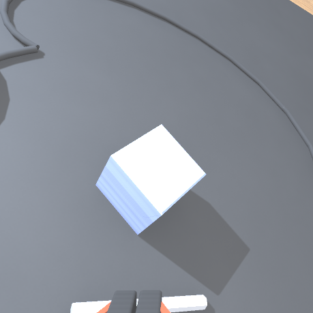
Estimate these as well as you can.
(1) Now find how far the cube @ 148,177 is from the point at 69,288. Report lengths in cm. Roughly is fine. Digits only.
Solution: 5
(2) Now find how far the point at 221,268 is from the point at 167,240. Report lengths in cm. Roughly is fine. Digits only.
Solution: 3
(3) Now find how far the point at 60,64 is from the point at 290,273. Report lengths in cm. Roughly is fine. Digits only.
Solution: 17
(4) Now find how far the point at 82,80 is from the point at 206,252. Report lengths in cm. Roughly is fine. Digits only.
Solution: 11
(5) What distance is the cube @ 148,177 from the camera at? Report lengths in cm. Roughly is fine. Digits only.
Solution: 11
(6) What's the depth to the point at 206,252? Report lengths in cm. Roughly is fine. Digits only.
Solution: 14
